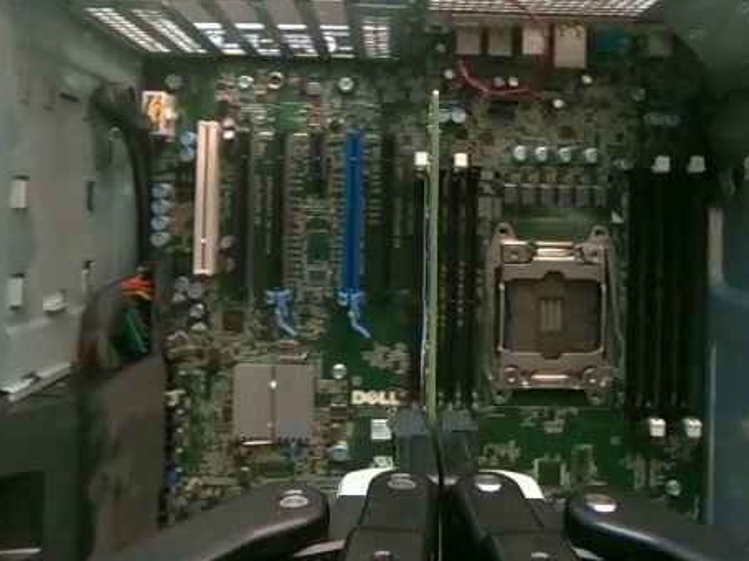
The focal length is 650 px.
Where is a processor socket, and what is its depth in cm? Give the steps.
Pixel: (551, 329)
Endpoints: (551, 387), (554, 241)
Size in the image = sqrt((554 - 551)^2 + (387 - 241)^2) = 146 px
True size: about 8.3 cm
Distance = focal length * true size / size in the image = 650 * 8.3 / 146 = 37.0 cm
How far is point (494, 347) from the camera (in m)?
0.370
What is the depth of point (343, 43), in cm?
34.0
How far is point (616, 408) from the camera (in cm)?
37.3
